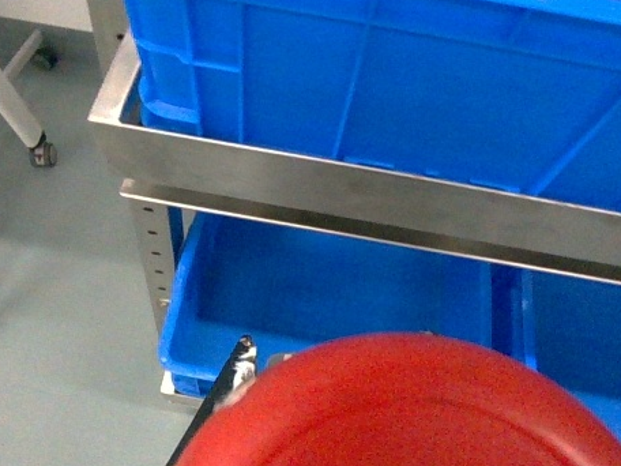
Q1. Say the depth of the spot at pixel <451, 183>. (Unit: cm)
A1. The camera is 36.4 centimetres from the spot at pixel <451, 183>.

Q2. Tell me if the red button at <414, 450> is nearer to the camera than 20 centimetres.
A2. yep

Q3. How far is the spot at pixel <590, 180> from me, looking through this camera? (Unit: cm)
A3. 36.0 centimetres, roughly.

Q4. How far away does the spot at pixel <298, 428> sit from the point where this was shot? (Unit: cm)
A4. Somewhere near 8.2 centimetres.

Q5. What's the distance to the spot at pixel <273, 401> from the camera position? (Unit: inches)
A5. Estimated at 3.3 inches.

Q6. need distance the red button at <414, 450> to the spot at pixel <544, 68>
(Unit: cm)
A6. 25.0 centimetres or so.

